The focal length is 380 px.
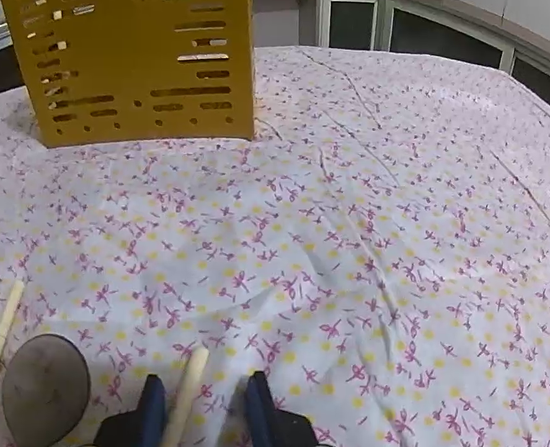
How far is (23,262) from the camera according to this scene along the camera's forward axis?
0.152m

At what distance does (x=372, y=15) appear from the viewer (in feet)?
4.153

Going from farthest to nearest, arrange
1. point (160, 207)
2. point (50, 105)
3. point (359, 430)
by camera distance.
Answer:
1. point (50, 105)
2. point (160, 207)
3. point (359, 430)

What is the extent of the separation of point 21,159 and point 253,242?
18.0 cm

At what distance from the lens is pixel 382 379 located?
121 millimetres

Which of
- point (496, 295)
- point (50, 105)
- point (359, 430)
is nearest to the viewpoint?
point (359, 430)

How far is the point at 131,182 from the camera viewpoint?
0.198 meters

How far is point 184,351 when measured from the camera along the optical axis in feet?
0.412

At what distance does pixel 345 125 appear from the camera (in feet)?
0.837

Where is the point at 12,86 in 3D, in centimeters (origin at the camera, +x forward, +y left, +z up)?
(75.6, 63.0, 37.9)

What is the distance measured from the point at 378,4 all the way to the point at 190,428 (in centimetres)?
151.4

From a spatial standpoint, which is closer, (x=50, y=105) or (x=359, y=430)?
(x=359, y=430)

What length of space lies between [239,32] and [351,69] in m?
0.179

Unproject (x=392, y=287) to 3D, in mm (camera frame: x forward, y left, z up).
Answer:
(152, -49, -25)

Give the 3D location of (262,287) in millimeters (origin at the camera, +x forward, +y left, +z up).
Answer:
(149, 5, -25)

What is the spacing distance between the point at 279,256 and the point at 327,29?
125.1 cm

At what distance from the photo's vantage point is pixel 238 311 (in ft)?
0.457

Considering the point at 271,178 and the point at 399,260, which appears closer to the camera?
the point at 399,260

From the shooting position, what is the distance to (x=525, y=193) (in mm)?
216

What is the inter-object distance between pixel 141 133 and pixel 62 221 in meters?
0.088

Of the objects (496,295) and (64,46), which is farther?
(64,46)

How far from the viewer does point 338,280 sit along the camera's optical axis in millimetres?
153
